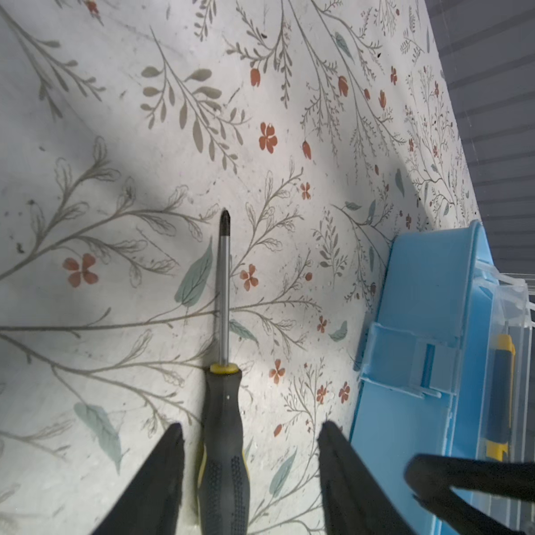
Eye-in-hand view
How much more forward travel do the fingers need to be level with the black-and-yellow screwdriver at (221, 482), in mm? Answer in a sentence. Moving straight along its axis, the tool tip reaches the level of the black-and-yellow screwdriver at (221, 482) after 20 millimetres.
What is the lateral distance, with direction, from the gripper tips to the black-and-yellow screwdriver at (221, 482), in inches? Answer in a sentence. I need to move sideways to line up with the black-and-yellow screwdriver at (221, 482), and the move is 0.5 inches to the left.
